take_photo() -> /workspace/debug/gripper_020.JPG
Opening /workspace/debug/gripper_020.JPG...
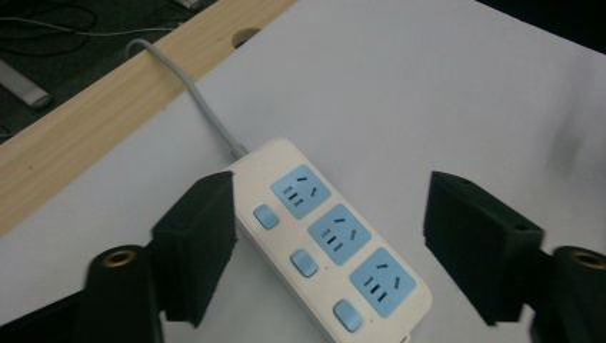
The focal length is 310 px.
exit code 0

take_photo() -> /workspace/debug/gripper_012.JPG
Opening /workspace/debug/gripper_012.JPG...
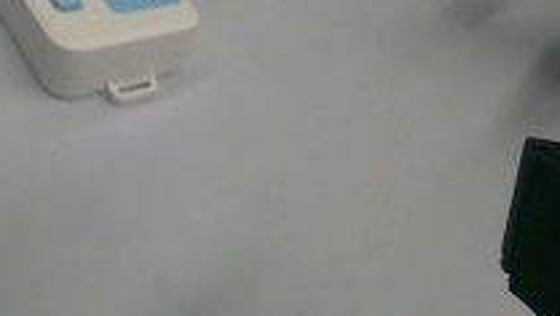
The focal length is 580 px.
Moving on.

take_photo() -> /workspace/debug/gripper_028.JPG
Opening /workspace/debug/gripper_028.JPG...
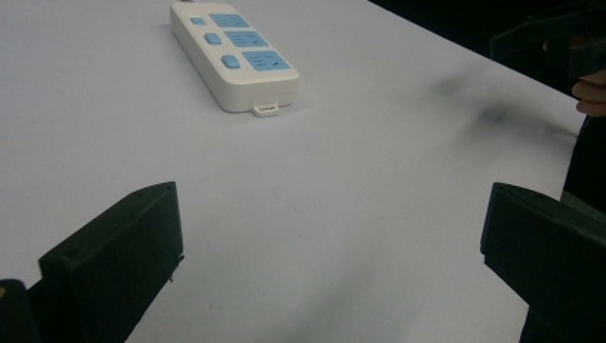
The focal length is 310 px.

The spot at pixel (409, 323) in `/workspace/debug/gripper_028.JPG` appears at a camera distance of 16.6 cm.
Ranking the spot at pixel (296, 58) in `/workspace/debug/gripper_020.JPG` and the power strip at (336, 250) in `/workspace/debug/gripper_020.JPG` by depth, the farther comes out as the spot at pixel (296, 58) in `/workspace/debug/gripper_020.JPG`.
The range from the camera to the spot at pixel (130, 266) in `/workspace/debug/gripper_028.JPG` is 6.5 cm.
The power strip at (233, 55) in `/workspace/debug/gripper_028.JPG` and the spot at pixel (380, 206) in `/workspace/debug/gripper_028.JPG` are 17.4 cm apart.
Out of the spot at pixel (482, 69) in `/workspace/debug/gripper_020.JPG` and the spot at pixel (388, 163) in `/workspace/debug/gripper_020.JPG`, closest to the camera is the spot at pixel (388, 163) in `/workspace/debug/gripper_020.JPG`.
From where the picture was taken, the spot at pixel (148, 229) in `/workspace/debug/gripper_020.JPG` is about 23.5 cm away.
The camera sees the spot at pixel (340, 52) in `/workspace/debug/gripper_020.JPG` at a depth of 34.9 cm.
